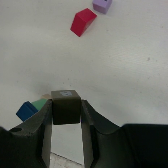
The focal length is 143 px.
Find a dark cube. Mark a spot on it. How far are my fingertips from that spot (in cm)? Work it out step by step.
Where the fingertips would meet: pixel (68, 100), depth ≈ 14.9 cm
Dark cube: pixel (65, 103), depth ≈ 14.1 cm
Forward = object depth - fingertip depth = 14.1 - 14.9 = -0.8 cm
Right of the fingertips ≈ -0.2 cm
Down from the fingertips ≈ 0.2 cm
Straight-line distance = √(forward² + right² + down²) = √((-0.8)² + (-0.2)² + 0.2²) = 0.8 cm
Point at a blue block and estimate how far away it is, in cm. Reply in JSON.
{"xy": [26, 111], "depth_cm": 24.0}
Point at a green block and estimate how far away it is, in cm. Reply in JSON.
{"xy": [39, 103], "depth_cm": 27.2}
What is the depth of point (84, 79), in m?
0.314
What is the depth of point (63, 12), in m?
0.318
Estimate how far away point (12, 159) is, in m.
0.050
